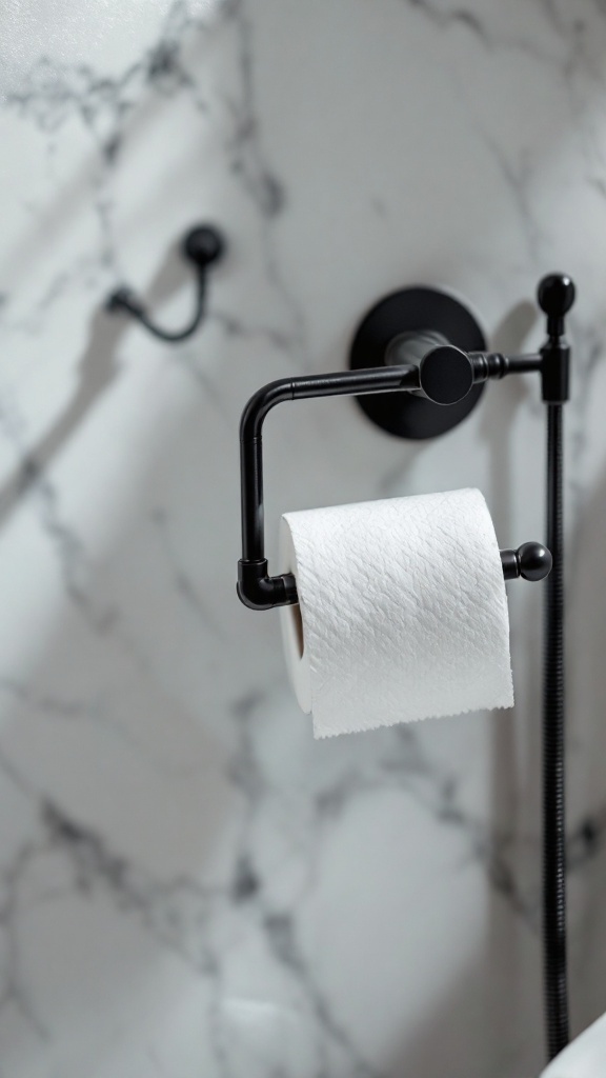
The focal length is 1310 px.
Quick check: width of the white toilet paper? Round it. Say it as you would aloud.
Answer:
eleven centimetres
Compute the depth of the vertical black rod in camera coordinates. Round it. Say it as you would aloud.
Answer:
sixty-nine centimetres
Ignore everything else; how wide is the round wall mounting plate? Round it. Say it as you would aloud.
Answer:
eight centimetres
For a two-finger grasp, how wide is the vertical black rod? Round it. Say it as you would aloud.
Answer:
one centimetre
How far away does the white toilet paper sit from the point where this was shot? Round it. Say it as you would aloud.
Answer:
fifty-seven centimetres
